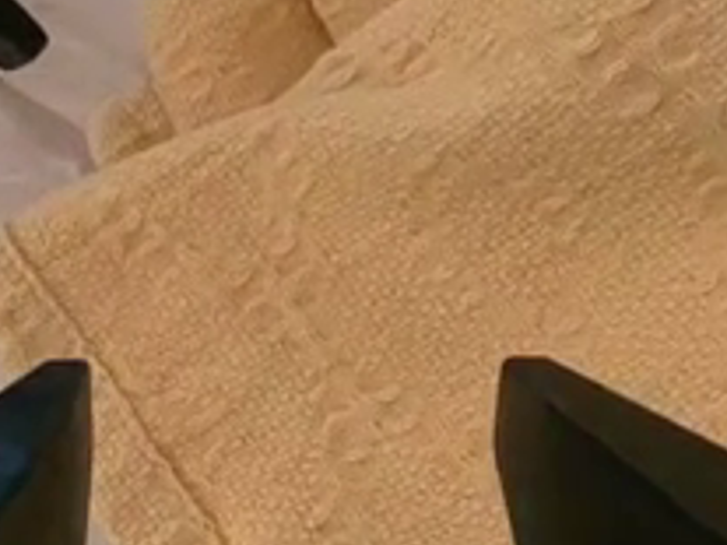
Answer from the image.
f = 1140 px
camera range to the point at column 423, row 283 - 18 centimeters
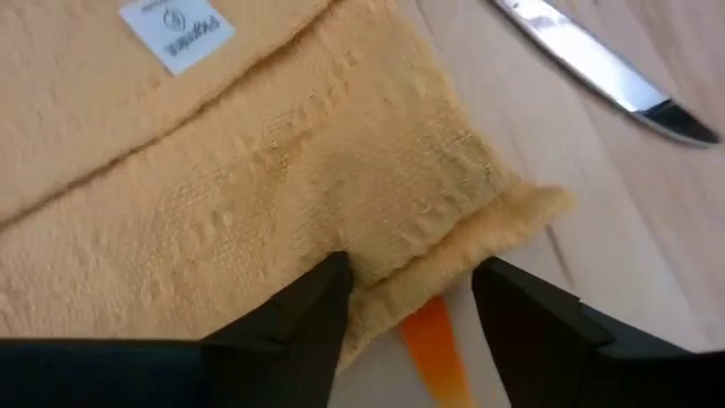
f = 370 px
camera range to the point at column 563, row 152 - 13 centimeters
